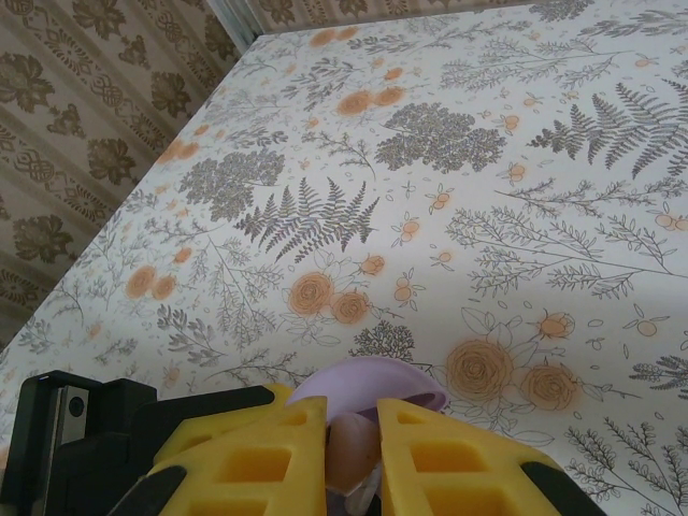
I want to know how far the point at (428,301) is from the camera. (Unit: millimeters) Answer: Approx. 303 mm.
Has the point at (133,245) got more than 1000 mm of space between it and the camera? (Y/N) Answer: N.
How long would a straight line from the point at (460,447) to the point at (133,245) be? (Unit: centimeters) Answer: Approx. 50.3 cm.
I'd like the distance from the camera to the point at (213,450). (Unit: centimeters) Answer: Approx. 6.8 cm.
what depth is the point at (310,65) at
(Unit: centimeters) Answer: Approx. 55.9 cm.
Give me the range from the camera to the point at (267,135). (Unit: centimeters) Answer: Approx. 50.5 cm.
